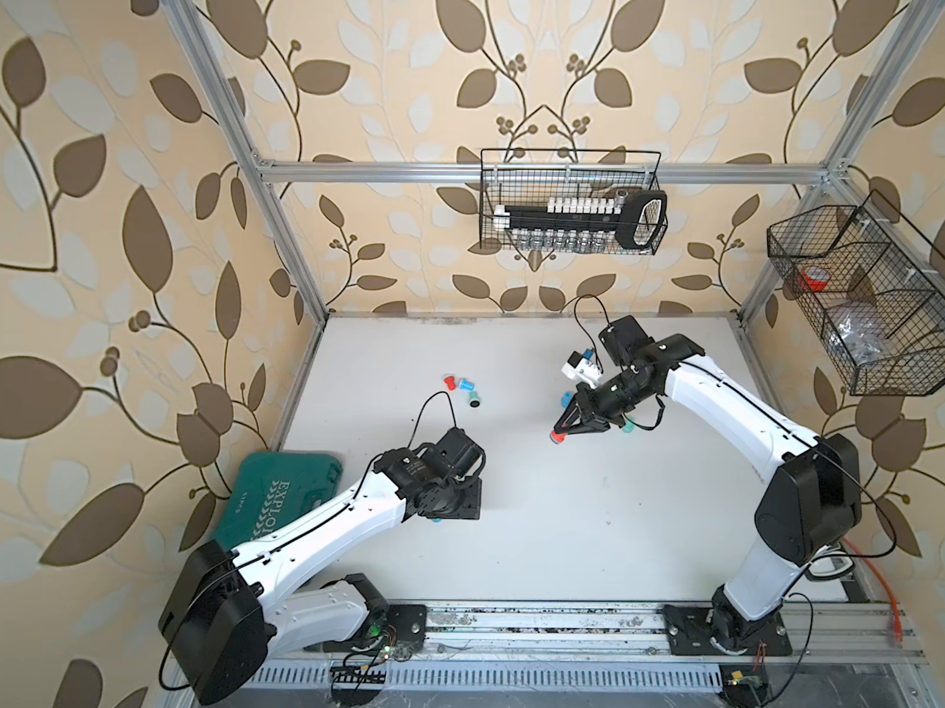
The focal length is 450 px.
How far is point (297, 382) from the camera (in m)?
1.149
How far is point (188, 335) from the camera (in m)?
0.766
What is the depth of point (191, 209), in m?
0.780
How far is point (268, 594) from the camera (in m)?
0.416
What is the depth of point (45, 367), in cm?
53.9
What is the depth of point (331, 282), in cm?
118.5
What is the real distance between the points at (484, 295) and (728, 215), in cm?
62.2
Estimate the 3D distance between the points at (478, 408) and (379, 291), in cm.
43.9
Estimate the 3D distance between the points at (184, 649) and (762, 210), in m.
1.228
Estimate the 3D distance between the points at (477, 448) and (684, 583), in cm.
49.6
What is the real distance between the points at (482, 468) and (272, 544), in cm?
29.4
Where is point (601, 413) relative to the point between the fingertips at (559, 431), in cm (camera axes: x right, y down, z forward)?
6.1, -4.1, -7.1
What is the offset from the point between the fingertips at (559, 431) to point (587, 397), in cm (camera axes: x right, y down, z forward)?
3.7, -6.7, -7.6
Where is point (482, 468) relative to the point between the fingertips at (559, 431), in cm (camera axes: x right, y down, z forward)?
-13.0, 3.4, -13.1
